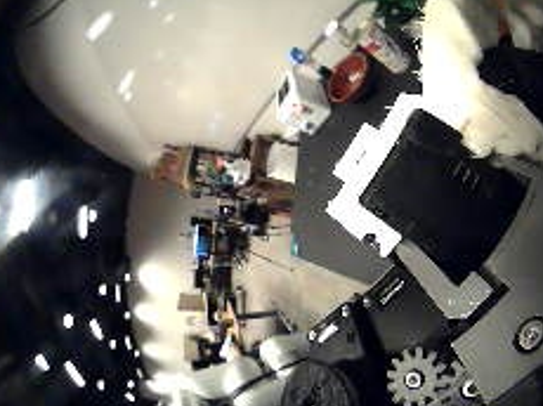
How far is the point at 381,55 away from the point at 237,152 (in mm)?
2143

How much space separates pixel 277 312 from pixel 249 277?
1627 mm

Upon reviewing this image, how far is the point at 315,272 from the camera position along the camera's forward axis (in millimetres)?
1949

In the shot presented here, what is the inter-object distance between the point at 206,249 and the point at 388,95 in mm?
5799

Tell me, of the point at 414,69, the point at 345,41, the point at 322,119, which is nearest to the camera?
the point at 414,69

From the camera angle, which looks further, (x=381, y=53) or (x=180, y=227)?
(x=180, y=227)

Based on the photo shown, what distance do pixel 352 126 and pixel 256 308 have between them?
403.5 cm

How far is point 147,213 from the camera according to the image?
5.63m

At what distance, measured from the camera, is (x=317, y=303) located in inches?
72.49

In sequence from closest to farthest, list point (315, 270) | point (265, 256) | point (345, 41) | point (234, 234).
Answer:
1. point (345, 41)
2. point (315, 270)
3. point (265, 256)
4. point (234, 234)

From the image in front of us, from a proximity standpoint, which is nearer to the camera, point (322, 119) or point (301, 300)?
point (322, 119)

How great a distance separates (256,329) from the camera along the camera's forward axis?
3.56 m

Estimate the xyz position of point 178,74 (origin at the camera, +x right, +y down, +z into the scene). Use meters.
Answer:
(-0.656, -0.800, 0.938)

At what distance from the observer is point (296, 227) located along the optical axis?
2.694 feet

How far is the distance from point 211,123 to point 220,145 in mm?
544

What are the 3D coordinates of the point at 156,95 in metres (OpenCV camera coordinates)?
(-0.982, -0.819, 1.191)

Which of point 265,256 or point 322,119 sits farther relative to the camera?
point 265,256

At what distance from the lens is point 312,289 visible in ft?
6.39

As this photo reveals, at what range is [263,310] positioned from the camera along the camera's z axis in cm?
326.9

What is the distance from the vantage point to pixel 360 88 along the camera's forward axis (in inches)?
16.46

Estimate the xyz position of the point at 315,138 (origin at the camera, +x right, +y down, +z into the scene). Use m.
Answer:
(0.196, -0.298, 0.771)

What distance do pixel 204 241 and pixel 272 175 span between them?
472.3 centimetres

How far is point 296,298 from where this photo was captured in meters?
2.25
